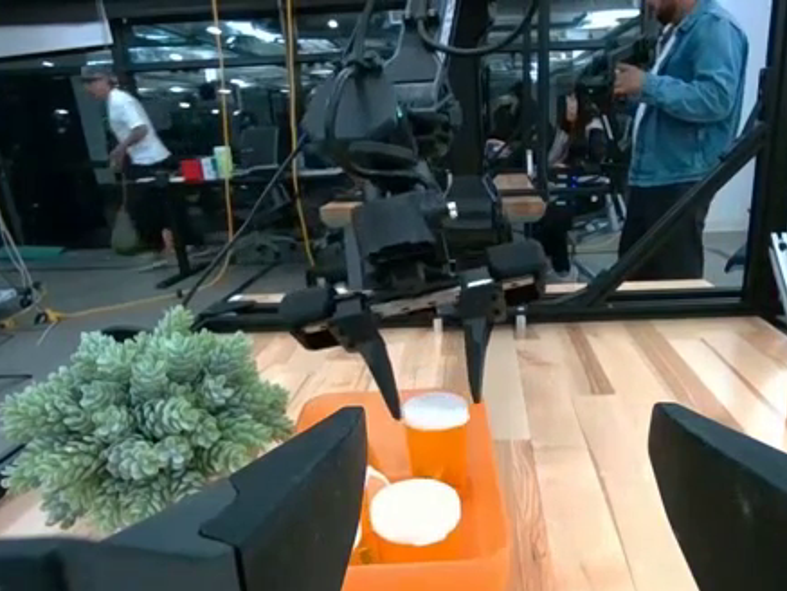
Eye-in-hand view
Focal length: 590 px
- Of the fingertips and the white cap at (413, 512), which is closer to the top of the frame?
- the fingertips
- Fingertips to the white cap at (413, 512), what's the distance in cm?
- 19.8 cm
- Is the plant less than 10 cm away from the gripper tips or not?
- nope
